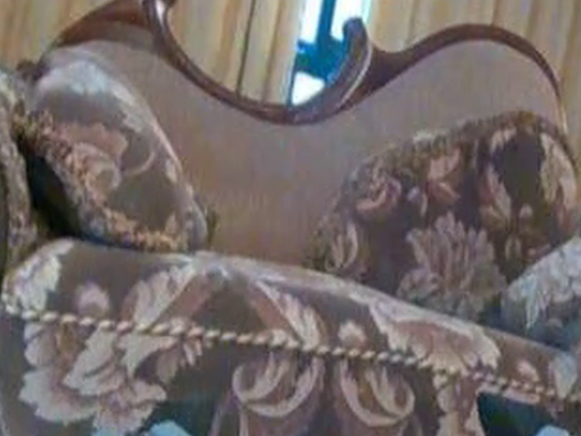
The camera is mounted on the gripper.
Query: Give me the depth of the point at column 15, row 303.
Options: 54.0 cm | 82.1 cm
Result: 82.1 cm
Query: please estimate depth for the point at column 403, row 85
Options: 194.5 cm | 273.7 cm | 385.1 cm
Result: 194.5 cm
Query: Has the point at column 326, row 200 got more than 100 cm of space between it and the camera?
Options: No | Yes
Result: Yes
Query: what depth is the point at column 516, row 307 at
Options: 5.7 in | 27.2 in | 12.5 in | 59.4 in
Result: 59.4 in
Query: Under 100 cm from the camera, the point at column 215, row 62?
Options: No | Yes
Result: No
